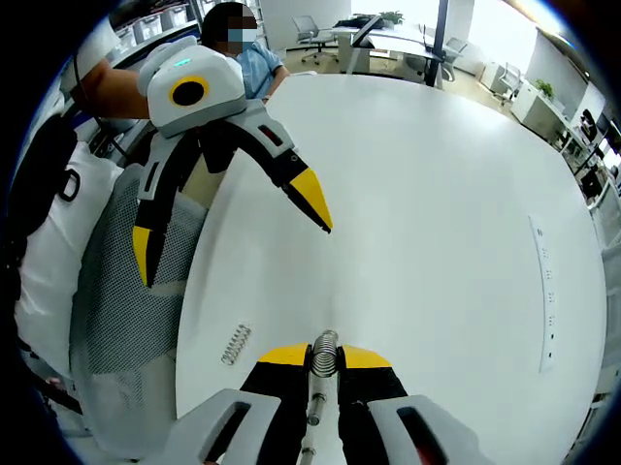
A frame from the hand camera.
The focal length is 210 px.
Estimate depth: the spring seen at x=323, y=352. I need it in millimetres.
103
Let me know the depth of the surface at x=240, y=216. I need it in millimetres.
272
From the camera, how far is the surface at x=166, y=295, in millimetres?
235
